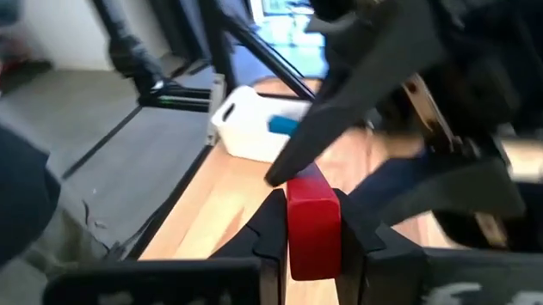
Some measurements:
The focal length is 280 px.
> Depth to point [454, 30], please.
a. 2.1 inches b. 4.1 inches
b
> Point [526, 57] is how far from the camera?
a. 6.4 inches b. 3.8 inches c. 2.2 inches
b
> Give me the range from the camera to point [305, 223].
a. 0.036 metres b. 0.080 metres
b
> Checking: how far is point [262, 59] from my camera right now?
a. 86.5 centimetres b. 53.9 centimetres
b
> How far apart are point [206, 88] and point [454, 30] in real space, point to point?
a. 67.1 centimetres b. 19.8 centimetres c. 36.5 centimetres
a
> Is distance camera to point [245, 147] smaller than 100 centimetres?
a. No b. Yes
b
